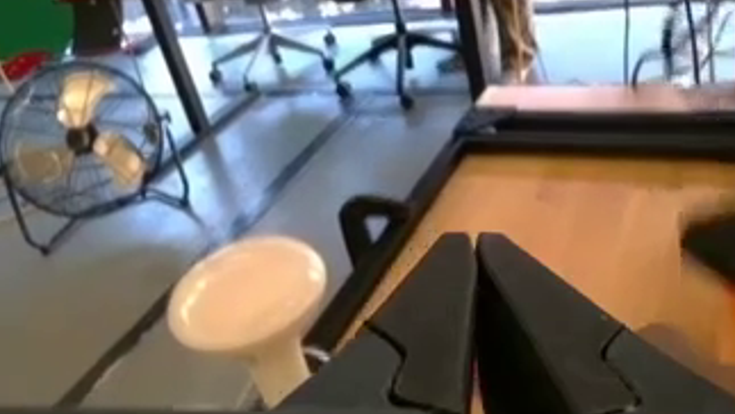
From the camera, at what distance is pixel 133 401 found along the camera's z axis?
76.61 inches

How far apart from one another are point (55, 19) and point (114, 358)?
7.541 feet

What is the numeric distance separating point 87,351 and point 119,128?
3.175 ft

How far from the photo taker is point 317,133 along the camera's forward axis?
3.05m

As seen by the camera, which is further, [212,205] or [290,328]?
[212,205]

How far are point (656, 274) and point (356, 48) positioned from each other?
3.10m

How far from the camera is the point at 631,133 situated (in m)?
0.79

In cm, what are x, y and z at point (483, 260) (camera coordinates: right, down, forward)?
(1.5, 0.7, 9.5)

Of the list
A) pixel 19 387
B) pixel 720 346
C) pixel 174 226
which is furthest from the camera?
pixel 174 226

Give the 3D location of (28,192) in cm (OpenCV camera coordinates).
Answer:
(-121.1, -5.9, 268.8)

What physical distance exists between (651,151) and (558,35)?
256.7cm

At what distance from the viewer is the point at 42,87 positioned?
9.544ft

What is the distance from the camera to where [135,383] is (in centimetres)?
200.4

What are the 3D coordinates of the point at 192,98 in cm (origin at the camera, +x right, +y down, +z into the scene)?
(-75.0, -46.9, 317.1)

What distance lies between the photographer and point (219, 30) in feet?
13.77

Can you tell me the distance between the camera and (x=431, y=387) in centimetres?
6.4

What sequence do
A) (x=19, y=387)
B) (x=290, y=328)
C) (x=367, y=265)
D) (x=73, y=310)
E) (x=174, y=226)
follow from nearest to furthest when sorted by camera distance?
(x=290, y=328) → (x=367, y=265) → (x=19, y=387) → (x=73, y=310) → (x=174, y=226)

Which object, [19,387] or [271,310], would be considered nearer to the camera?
[271,310]

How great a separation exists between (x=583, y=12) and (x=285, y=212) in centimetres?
175.2

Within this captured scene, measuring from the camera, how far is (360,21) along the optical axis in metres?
3.82

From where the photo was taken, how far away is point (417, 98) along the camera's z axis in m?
3.11

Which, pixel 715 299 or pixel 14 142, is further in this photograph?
pixel 14 142

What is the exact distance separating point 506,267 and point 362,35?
3.73m
